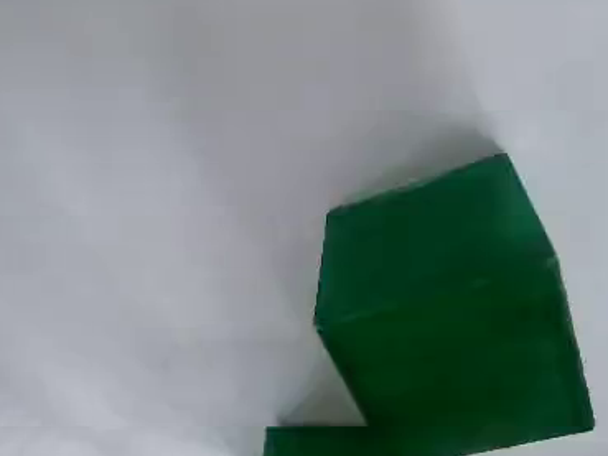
Planning a pinch grasp on the green block seen at (444,316): how wide is it? Answer in centimeters. Tell me briefly.
Answer: The width across the green block seen at (444,316) works out to 2.6 centimetres.
